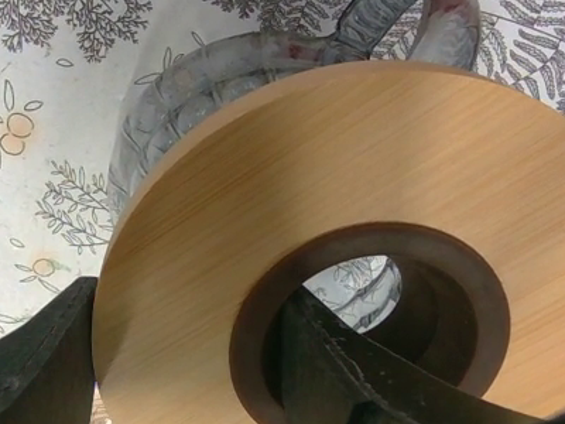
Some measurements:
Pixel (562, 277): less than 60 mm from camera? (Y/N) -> N
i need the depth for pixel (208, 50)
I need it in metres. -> Estimated at 0.206 m.
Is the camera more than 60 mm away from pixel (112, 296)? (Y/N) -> Y
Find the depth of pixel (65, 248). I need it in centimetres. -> 23.1 cm from the camera.
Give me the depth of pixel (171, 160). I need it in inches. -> It's about 4.5 in away.
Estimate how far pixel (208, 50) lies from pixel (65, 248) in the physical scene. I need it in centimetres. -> About 9.5 cm apart.
